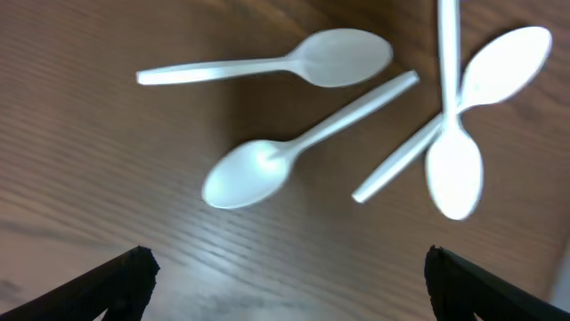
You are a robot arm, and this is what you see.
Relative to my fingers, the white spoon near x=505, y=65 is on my right.
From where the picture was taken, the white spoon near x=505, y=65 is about 199 mm away.
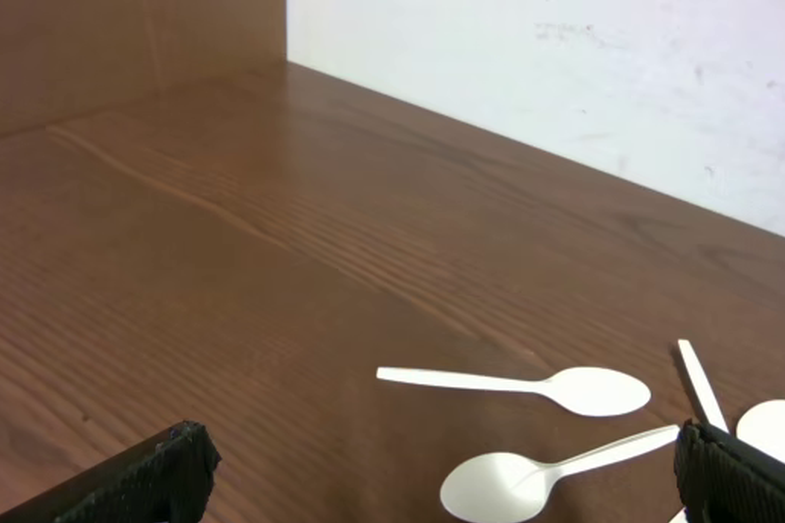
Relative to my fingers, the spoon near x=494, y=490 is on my right.
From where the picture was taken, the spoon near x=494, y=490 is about 248 mm away.
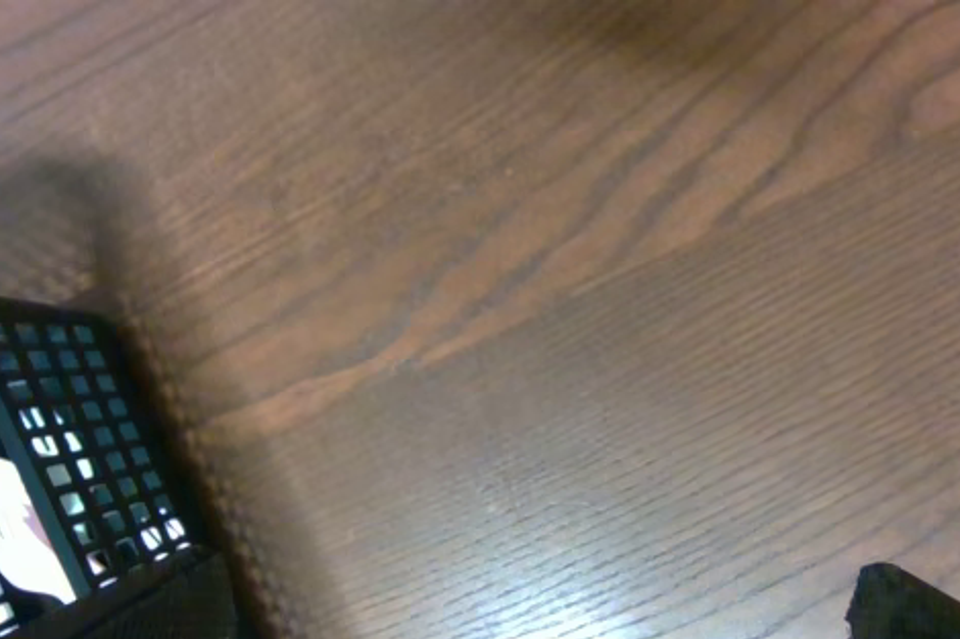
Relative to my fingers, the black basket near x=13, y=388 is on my left.
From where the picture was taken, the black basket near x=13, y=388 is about 248 mm away.
